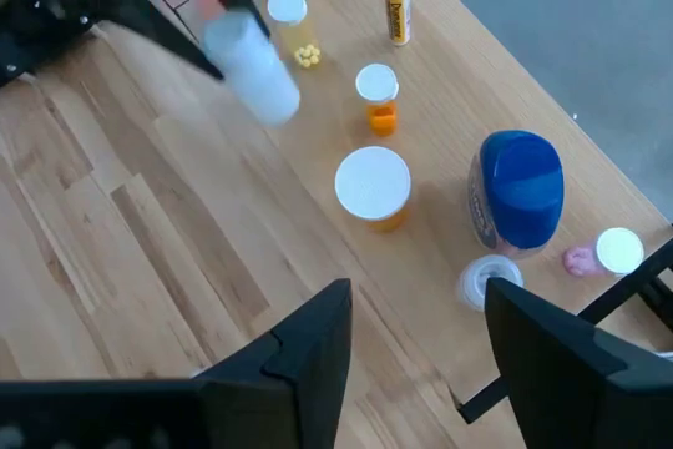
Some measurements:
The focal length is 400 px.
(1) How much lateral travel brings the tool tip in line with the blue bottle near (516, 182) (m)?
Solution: It comes to 0.057 meters right.
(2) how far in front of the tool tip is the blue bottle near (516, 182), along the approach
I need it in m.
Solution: 0.109 meters along the approach axis.
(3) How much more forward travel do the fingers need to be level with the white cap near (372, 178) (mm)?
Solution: Approximately 140 millimeters.
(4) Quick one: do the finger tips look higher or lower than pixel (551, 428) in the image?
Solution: The finger tips are higher in the image.
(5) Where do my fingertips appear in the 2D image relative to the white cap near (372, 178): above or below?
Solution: In the 2D image, the fingertips are below the white cap near (372, 178).
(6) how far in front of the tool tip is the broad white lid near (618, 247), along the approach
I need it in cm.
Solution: Approx. 11.3 centimeters.
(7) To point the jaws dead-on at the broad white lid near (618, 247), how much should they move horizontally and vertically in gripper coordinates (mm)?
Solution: Move the gripper 120 millimeters right and 36 millimeters down.
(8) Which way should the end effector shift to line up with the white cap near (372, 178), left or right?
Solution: Hmm, left.
